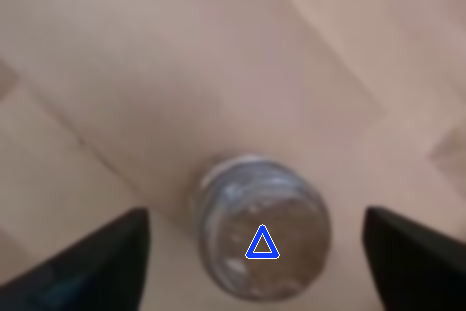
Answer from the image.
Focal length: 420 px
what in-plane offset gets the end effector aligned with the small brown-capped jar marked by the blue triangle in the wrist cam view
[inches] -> 0.0 right / 0.3 down
